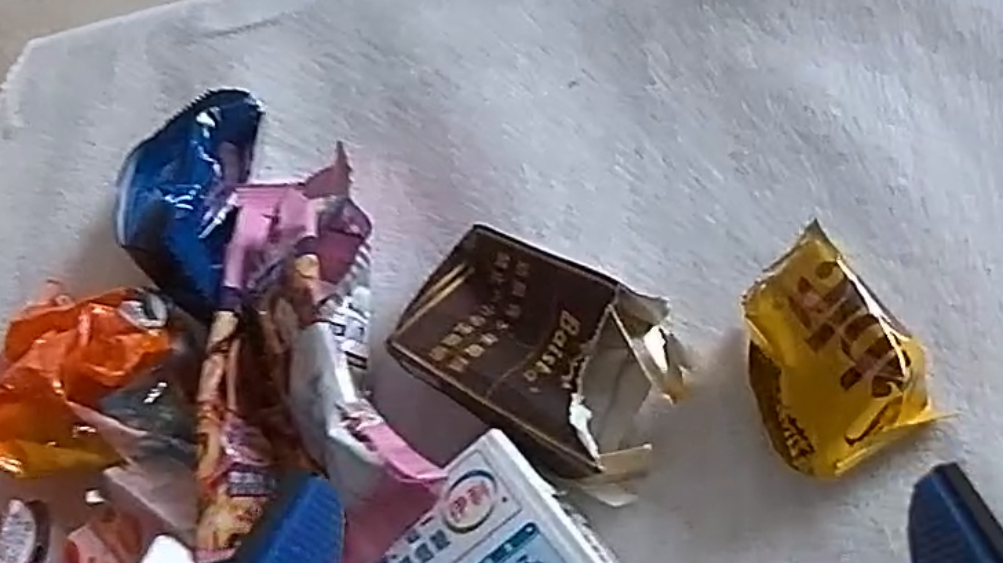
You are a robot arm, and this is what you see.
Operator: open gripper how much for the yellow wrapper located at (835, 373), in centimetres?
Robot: approx. 5.4 cm
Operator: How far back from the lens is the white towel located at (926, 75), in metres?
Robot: approx. 0.274 m
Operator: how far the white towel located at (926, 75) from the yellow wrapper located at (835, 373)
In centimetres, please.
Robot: approx. 12.3 cm
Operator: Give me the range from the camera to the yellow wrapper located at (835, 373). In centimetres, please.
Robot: approx. 20.8 cm
